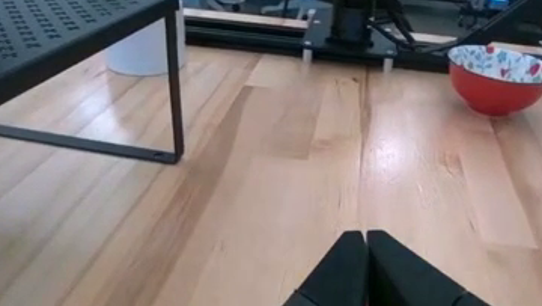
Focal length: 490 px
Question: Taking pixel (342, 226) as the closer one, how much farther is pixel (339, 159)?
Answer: 8.5 cm

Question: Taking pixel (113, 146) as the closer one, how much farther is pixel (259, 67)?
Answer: 19.0 cm

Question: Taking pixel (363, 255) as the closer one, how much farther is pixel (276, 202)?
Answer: 28.7 cm

